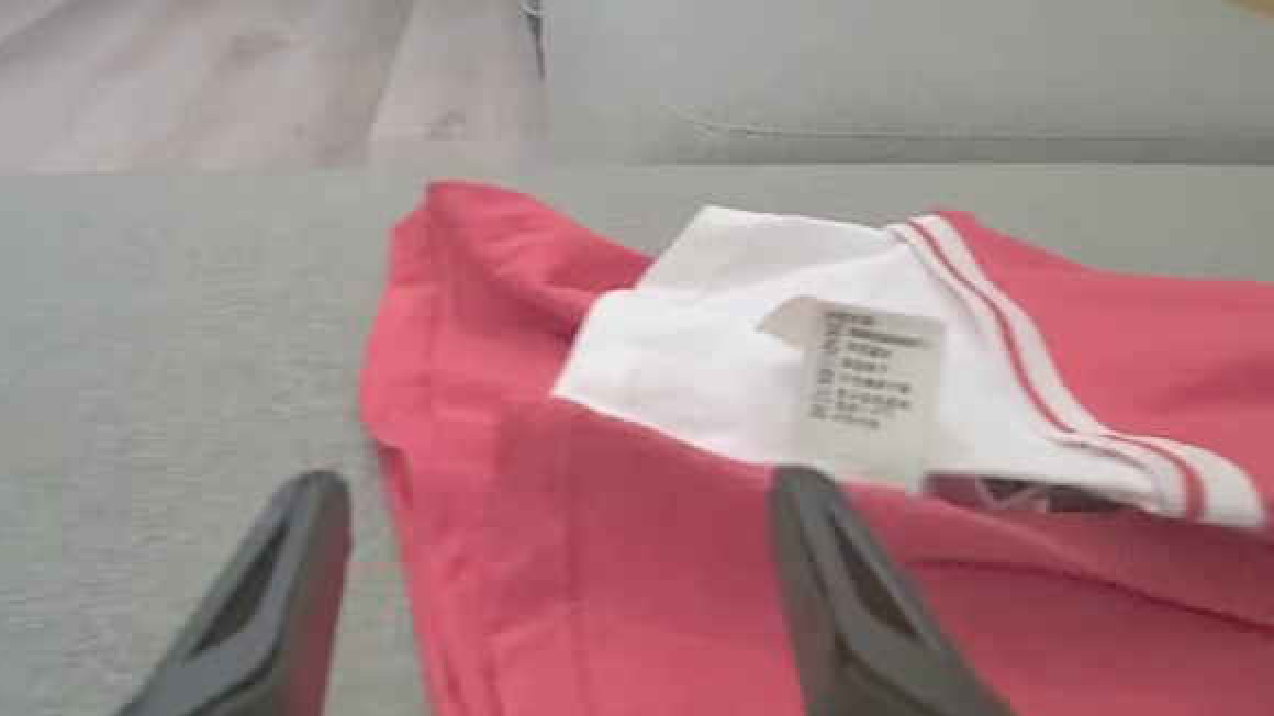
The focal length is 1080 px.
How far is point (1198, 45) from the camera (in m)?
0.71
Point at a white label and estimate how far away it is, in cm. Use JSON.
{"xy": [870, 376], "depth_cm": 19.8}
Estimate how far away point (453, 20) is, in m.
2.11
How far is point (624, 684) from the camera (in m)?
0.19
